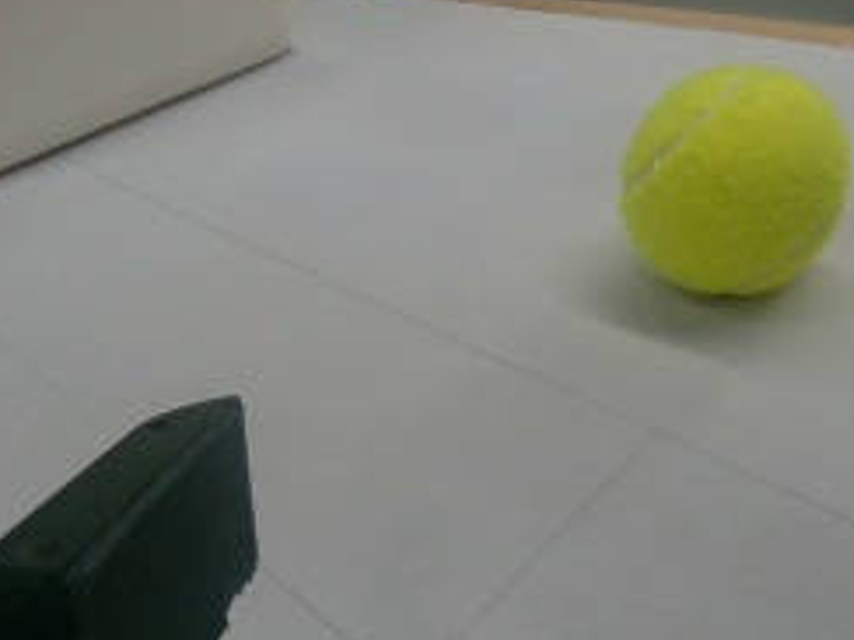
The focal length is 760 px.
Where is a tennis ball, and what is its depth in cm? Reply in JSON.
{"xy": [740, 145], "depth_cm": 20.3}
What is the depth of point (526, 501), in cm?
19.0
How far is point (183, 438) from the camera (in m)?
0.082
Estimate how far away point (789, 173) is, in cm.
20.4
